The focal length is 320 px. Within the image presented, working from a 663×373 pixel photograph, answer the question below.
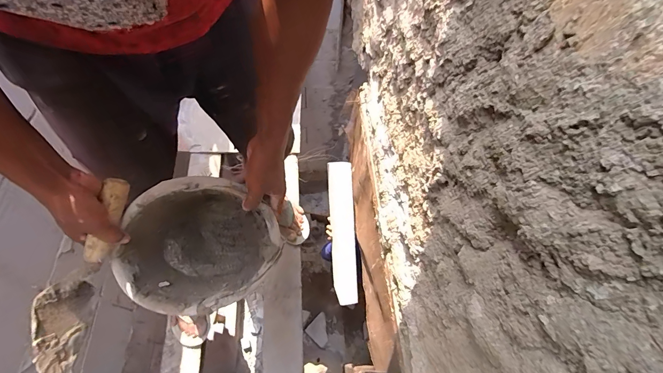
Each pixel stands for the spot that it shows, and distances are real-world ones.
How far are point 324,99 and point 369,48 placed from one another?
1.09 m

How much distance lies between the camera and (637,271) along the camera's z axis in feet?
0.73

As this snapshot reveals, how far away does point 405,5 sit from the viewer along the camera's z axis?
705mm

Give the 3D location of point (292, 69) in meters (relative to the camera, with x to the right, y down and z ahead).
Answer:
(-0.050, -0.147, 0.410)

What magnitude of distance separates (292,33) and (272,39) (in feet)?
0.08

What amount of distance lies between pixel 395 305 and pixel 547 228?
54.0 cm

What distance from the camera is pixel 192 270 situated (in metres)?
0.63

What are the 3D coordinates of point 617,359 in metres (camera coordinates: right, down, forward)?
(0.211, 0.127, 0.235)

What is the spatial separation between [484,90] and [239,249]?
536 millimetres

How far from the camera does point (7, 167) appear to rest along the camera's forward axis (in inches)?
15.43

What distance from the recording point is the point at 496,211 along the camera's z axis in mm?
392

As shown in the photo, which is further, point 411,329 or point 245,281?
point 411,329

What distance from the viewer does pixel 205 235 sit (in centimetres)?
67.6

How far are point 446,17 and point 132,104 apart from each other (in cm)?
51.3

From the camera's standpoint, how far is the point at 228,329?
8.075ft

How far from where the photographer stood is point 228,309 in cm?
255.1

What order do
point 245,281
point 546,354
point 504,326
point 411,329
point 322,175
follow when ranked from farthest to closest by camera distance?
point 322,175
point 411,329
point 245,281
point 504,326
point 546,354

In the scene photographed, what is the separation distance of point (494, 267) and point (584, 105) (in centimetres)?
21.1

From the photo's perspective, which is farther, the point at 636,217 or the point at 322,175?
the point at 322,175

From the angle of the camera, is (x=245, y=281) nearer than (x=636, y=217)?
No

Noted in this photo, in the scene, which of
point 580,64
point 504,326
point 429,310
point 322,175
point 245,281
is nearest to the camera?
point 580,64

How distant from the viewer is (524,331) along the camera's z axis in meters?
0.33

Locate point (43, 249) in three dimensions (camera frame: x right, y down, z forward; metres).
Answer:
(-0.646, 0.141, 0.722)
